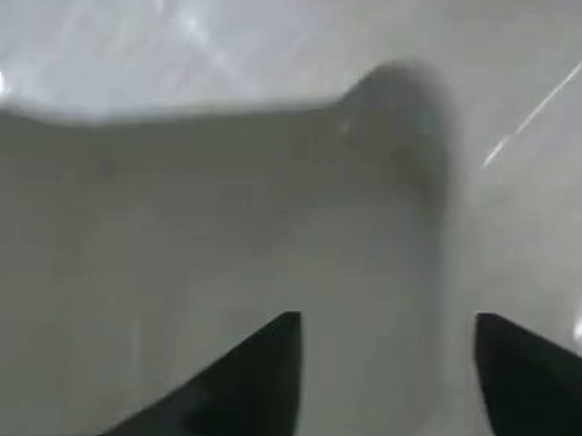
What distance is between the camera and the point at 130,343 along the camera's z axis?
0.859 ft

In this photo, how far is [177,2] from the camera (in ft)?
0.947

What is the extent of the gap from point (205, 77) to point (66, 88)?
0.086m

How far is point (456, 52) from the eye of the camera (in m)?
0.233

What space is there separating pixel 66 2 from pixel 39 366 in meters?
0.207

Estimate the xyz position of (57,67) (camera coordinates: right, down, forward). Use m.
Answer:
(-0.132, -0.085, 0.307)

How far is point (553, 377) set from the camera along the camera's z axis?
6.9 cm

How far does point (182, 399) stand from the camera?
0.225 feet

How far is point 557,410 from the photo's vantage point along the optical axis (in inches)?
2.64

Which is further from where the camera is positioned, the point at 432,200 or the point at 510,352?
the point at 432,200

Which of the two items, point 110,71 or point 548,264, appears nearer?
point 548,264

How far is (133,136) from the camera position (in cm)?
28.2

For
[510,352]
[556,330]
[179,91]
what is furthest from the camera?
[179,91]

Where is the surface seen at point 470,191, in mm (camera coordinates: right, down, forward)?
(80, -12, 220)

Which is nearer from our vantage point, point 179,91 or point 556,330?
point 556,330

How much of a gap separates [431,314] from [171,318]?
0.128 m

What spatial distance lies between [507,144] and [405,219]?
0.056m

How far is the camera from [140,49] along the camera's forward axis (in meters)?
0.291

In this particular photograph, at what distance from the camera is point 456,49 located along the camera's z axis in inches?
9.20

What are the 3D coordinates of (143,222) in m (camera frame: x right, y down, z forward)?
(-0.076, 0.003, 0.272)

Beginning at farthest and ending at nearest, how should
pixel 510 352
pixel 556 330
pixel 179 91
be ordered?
pixel 179 91 > pixel 556 330 > pixel 510 352

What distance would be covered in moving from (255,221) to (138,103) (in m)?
0.096

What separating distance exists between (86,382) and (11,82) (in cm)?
18.0
